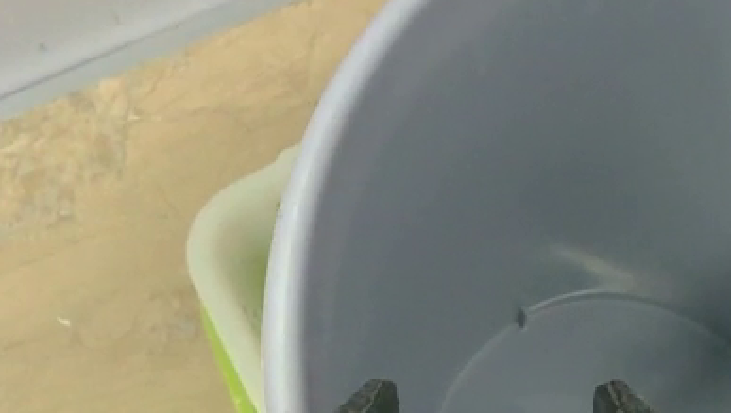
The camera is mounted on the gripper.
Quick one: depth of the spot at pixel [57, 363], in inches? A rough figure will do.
roughly 19 in
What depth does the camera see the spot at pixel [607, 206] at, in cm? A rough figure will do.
roughly 22 cm
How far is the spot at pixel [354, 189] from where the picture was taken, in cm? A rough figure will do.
roughly 16 cm
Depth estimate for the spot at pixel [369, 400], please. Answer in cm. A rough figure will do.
roughly 13 cm
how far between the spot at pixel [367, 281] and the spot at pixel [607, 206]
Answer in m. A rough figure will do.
roughly 0.08 m
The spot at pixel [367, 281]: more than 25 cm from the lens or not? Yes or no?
no
